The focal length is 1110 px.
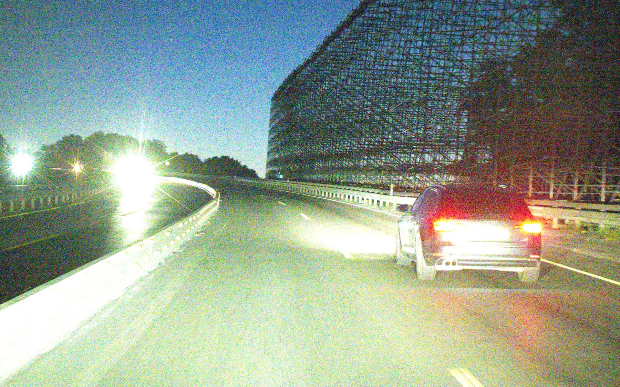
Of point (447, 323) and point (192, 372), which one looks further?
point (447, 323)

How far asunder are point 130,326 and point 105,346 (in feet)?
4.66

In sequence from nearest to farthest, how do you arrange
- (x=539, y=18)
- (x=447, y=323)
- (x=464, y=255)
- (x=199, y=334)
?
(x=199, y=334), (x=447, y=323), (x=464, y=255), (x=539, y=18)

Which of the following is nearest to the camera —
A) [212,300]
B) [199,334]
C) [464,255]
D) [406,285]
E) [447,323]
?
[199,334]

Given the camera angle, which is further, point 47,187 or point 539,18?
point 539,18

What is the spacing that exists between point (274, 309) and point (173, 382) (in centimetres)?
466

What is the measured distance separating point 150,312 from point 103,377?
12.8 feet

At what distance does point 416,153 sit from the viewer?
67.8m

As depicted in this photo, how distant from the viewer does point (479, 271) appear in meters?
14.7

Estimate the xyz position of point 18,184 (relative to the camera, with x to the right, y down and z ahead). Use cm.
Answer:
(-1043, -16, 3991)

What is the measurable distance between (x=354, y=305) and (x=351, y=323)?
1.66 m

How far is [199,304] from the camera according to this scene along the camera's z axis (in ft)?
43.8

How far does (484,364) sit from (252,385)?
2271 millimetres

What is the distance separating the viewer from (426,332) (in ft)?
36.7

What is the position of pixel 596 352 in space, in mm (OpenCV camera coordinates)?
(2671, 1499, 10236)

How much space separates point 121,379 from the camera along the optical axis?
27.7 ft

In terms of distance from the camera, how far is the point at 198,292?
14.6 meters

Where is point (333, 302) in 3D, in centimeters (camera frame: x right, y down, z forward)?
(31, 138, 1357)

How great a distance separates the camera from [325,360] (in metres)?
9.45

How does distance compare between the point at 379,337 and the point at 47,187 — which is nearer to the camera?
the point at 379,337

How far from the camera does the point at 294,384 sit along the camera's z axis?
8.28 m

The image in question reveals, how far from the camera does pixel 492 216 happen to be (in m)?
14.7

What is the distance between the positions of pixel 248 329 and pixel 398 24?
69211 mm
